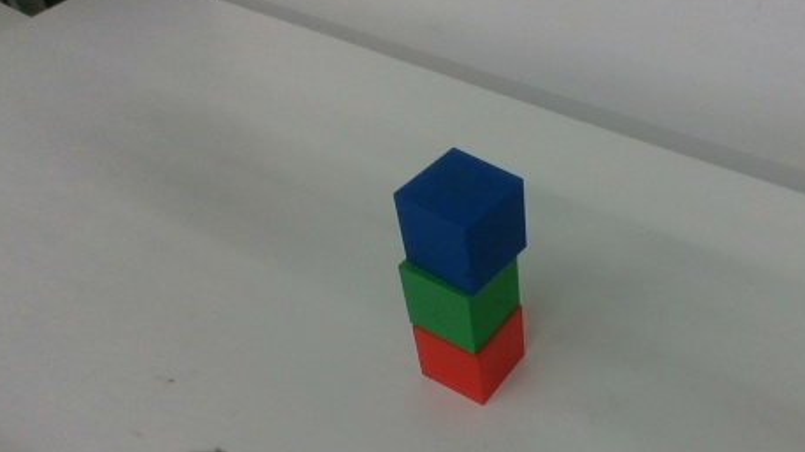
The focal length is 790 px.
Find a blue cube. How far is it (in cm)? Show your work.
Position in the image: (459, 204)
Opposite edges: (413, 262), (513, 176)
Span in the image = √((513 − 413)² + (262 − 176)²) = 132 px
Actual span ≈ 7.4 cm
Depth = focal length × actual span ÷ span in the image = 790 × 7.4 ÷ 132 = 44.3 cm
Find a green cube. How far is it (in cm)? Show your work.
Position in the image: (459, 315)
Opposite edges: (408, 306), (515, 306)
Span in the image = 515 − 408 = 107 px
Actual span ≈ 6.4 cm
Depth = focal length × actual span ÷ span in the image = 790 × 6.4 ÷ 107 = 47.3 cm
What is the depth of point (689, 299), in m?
0.568
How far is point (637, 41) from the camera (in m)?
0.703
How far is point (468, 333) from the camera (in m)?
0.456
